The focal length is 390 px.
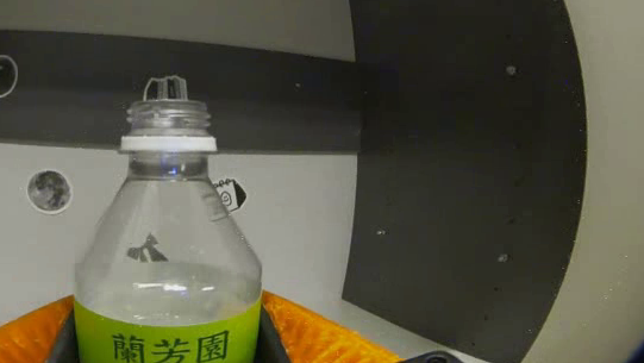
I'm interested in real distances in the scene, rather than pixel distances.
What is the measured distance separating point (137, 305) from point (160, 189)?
0.040 meters

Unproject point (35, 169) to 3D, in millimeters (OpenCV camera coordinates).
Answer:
(-225, -4, 240)

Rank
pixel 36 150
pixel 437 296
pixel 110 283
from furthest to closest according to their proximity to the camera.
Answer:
pixel 437 296
pixel 36 150
pixel 110 283

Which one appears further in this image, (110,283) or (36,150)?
(36,150)

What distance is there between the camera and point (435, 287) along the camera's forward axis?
321mm

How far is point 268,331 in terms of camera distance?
12.2 centimetres

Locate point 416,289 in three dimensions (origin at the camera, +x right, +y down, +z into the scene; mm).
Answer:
(96, 114, 341)

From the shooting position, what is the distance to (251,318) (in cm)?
11.6

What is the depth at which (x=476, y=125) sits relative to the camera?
11.33 inches

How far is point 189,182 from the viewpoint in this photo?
11.0 centimetres

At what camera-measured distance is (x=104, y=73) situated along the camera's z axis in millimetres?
259

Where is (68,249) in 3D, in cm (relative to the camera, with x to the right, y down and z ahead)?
(-20.6, 7.5, 26.6)

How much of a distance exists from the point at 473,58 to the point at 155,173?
10.69 inches

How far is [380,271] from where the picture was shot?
1.272ft

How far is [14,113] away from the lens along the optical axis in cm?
22.2

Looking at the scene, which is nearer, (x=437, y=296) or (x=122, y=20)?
(x=122, y=20)

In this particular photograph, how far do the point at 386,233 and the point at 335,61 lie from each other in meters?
0.207

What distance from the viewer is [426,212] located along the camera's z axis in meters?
0.339

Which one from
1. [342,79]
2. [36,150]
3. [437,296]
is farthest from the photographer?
[342,79]

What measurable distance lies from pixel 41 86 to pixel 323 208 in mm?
306

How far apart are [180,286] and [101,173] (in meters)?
0.226

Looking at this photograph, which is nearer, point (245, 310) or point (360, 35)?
point (245, 310)

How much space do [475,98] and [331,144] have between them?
167 millimetres
